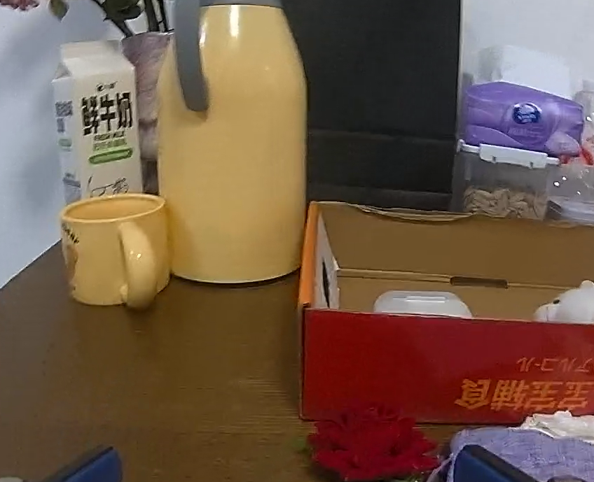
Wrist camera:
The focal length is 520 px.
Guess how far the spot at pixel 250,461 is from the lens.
about 25.3 centimeters
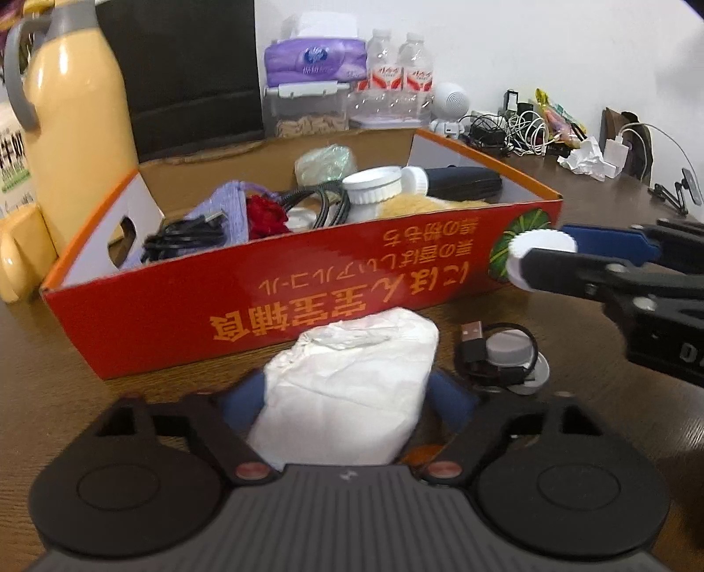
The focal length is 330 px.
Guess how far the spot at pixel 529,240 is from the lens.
about 14.5 centimeters
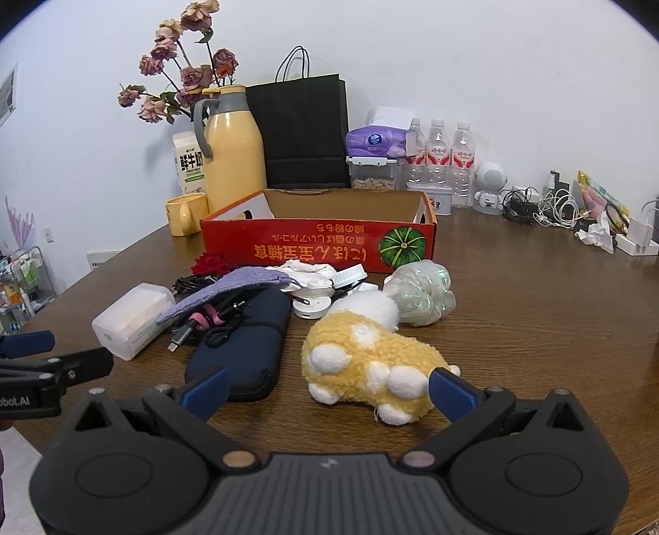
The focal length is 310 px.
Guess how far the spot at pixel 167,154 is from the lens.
about 83.3 centimeters
